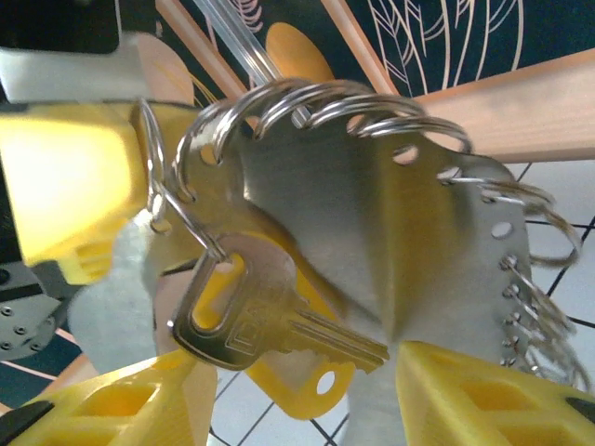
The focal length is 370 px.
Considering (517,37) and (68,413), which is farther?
(517,37)

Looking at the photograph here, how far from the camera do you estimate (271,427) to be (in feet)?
1.326

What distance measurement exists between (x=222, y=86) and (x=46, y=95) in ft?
2.102

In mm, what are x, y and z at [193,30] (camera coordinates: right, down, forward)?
(-196, -372, 689)

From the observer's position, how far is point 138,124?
0.072 m

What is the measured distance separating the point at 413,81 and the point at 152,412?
0.555 meters

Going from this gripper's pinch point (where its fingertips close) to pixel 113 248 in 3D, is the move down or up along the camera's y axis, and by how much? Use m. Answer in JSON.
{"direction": "up", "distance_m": 0.029}

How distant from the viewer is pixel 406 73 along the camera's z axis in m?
0.522

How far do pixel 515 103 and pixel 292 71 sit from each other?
0.414m

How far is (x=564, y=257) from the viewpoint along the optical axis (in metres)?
0.334

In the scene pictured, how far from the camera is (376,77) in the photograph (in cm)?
56.9

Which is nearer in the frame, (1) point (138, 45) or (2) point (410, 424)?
(2) point (410, 424)

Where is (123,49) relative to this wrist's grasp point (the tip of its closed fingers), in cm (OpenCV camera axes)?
(-7.0, -10.4, 4.9)

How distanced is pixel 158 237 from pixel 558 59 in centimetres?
44.9

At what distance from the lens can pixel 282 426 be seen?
0.396 metres

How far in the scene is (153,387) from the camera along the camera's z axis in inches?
2.74

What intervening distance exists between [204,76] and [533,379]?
29.53 inches

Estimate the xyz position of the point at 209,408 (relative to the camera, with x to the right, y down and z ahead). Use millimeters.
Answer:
(-21, 44, 89)

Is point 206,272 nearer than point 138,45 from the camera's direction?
Yes

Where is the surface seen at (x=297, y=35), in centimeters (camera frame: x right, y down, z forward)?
(0.1, -32.5, 62.2)

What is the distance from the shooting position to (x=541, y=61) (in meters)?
0.385

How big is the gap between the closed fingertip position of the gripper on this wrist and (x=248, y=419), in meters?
0.399

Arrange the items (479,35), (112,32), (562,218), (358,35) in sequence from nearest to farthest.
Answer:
(112,32), (562,218), (479,35), (358,35)

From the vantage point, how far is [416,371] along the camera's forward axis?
77 millimetres

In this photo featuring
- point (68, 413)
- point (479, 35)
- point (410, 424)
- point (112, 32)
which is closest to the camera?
point (68, 413)

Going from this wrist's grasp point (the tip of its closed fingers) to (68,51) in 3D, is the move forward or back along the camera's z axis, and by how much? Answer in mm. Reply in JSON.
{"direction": "forward", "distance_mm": 37}

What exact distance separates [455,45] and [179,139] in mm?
465
